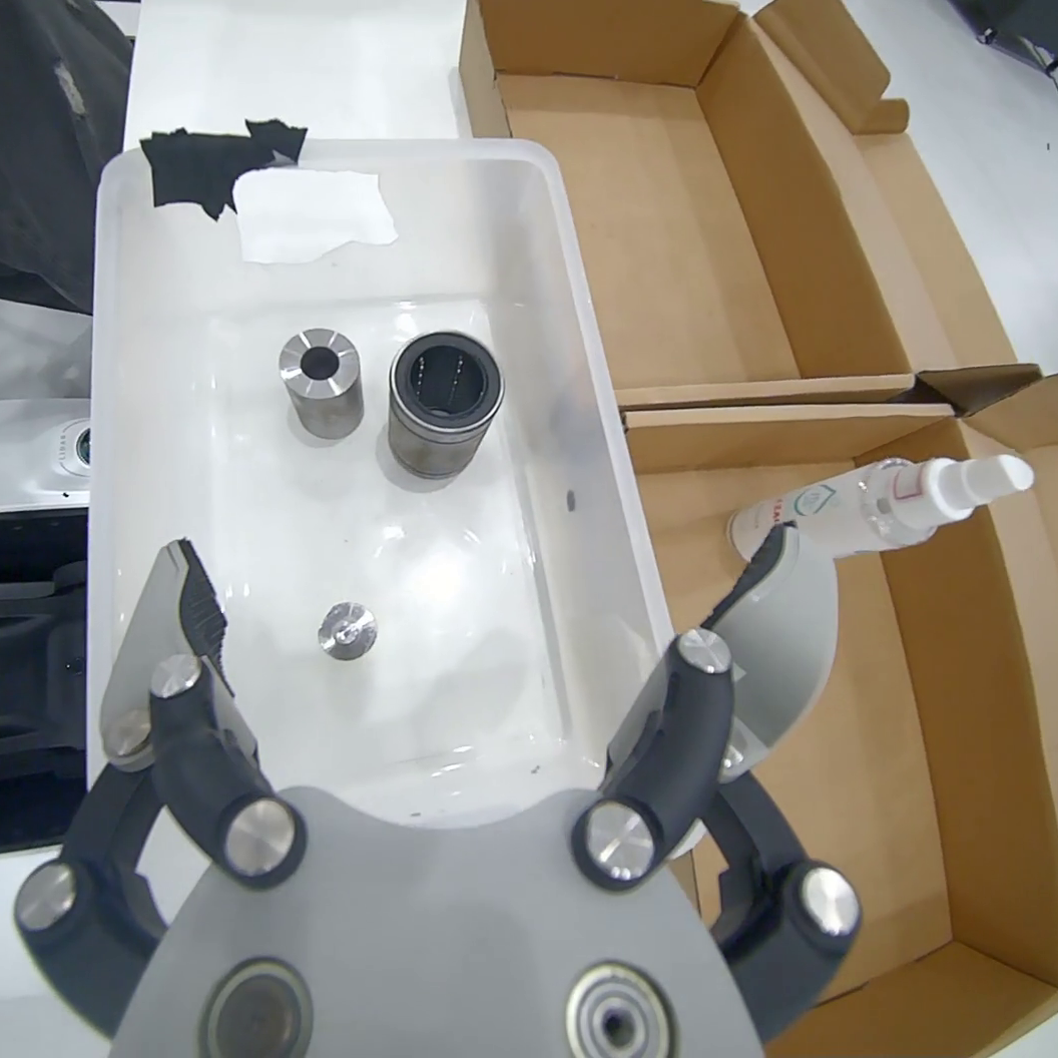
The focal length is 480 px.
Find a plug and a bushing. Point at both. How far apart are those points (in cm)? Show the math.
Plug: at (347, 631), depth ~ 20.1 cm
Bushing: at (323, 386), depth ~ 22.7 cm
Gap across the image ~ 11.1 cm
Depth gap = 22.7 - 20.1 = 2.6 cm
Straight-line distance = sqrt(gap across the image**2 + depth gap**2) = sqrt(11.1**2 + 2.6**2) = 11.4 cm
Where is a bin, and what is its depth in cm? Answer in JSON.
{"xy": [99, 422], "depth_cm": 16.4}
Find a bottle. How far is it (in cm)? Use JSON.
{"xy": [879, 501], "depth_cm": 19.7}
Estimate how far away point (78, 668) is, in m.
0.505
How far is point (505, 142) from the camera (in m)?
0.214
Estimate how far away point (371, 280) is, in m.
0.279
